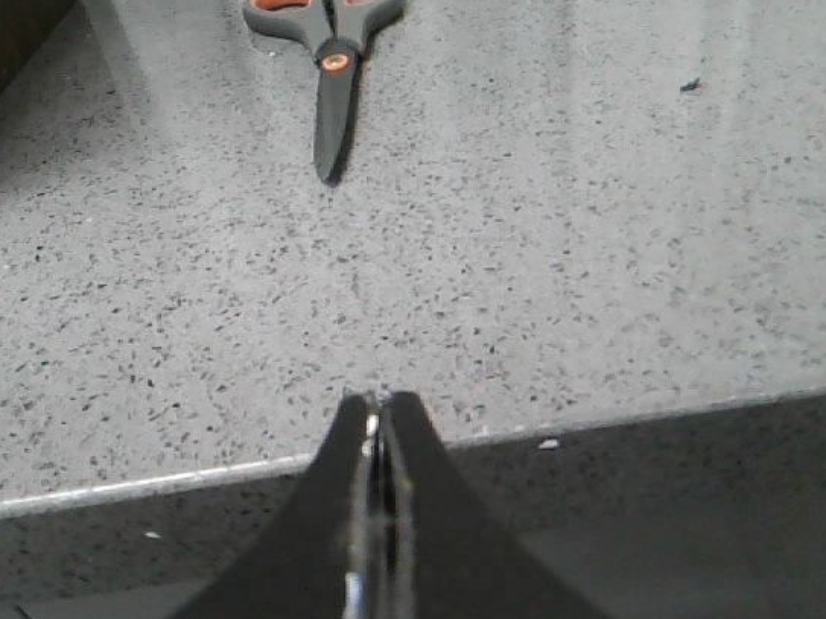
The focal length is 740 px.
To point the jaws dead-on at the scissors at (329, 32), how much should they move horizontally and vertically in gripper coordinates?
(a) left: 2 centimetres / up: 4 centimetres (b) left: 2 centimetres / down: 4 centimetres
(a)

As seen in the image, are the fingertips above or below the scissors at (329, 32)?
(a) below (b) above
(a)

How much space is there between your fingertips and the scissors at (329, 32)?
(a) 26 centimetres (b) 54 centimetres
(a)

